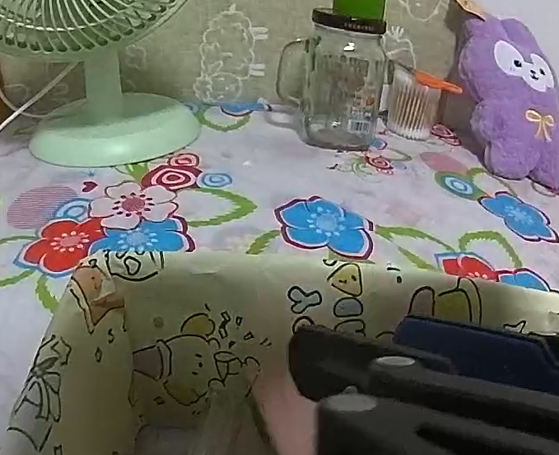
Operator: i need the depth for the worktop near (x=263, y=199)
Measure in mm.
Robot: 410
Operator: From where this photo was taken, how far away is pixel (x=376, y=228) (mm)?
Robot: 391
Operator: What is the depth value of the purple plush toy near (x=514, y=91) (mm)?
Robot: 534
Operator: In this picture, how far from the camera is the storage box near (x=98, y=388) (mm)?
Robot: 148
